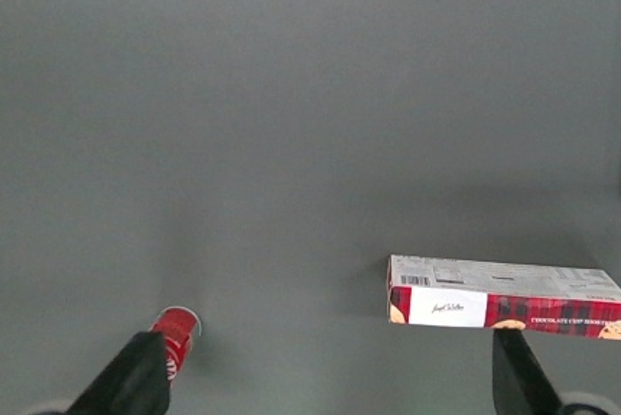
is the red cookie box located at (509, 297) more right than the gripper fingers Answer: yes
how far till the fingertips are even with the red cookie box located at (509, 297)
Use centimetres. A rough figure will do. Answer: 35 cm
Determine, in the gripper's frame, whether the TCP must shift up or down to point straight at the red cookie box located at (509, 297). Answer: down
